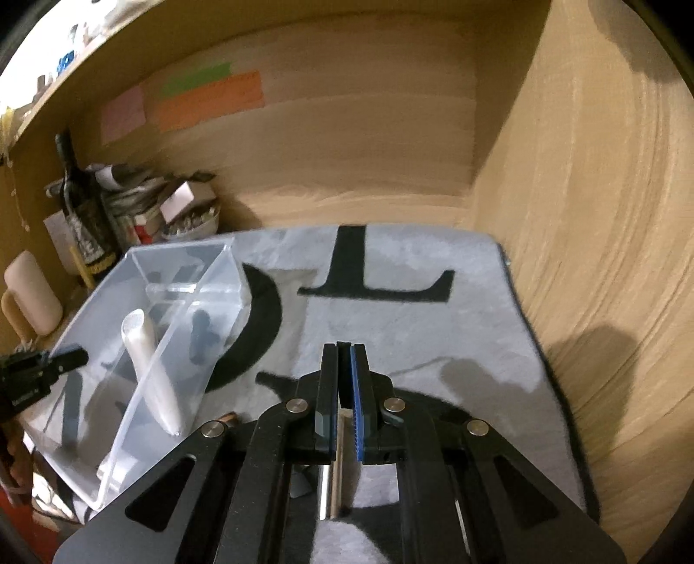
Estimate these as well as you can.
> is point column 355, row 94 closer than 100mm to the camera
nope
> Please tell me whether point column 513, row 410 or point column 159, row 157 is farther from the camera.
point column 159, row 157
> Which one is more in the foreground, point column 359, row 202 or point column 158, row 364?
point column 158, row 364
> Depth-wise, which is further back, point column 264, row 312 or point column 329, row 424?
point column 264, row 312
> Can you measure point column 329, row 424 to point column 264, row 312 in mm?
222mm
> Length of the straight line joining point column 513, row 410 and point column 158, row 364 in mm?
261mm
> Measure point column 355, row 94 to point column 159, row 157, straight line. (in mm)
367mm
